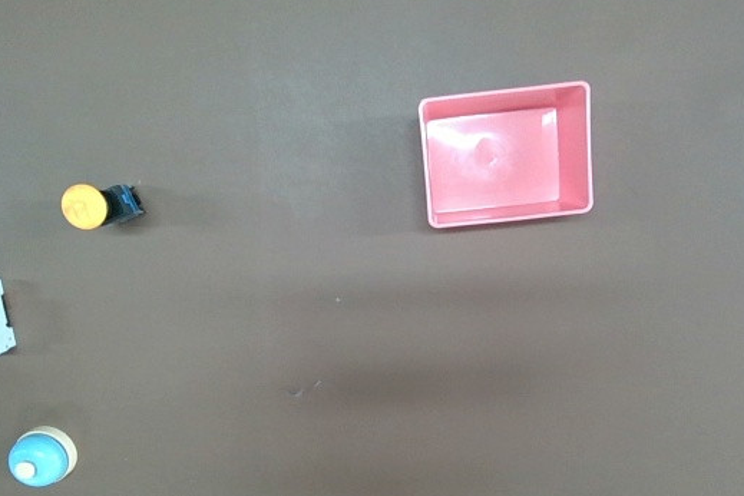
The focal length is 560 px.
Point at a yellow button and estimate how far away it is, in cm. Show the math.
Pixel: (83, 201)
Edge pixels: (62, 206), (106, 206)
Span in the image = 106 - 62 = 44 px
Actual span ≈ 3.8 cm
Distance = focal length * actual span / span in the image = 560 * 3.8 / 44 = 48.4 cm
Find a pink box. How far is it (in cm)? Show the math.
Pixel: (506, 154)
Edge pixels: (424, 163), (590, 146)
Span in the image = sqrt((590 - 424)^2 + (163 - 146)^2) = 167 px
Actual span ≈ 15.3 cm
Distance = focal length * actual span / span in the image = 560 * 15.3 / 167 = 51.3 cm
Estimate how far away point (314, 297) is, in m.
0.57
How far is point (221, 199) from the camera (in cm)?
55.3
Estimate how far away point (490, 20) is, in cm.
51.5
